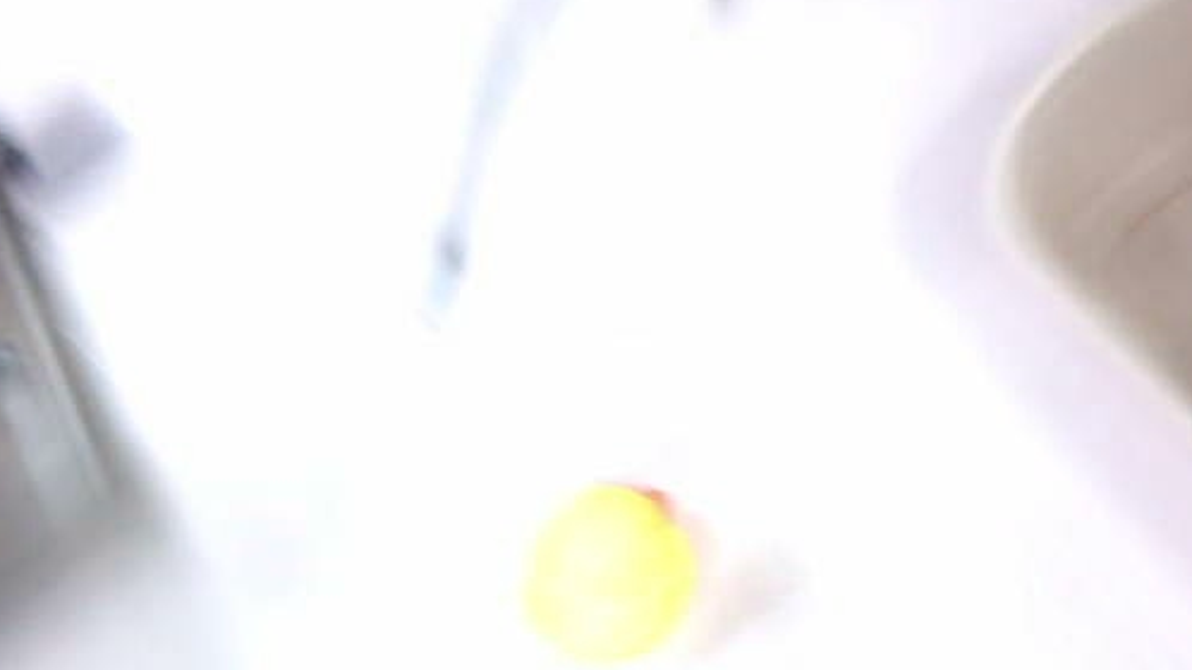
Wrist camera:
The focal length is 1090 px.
Please work out how wide the yellow duck is.
A. 16.2 cm
B. 9.2 cm
C. 28.6 cm
D. 5.2 cm
D
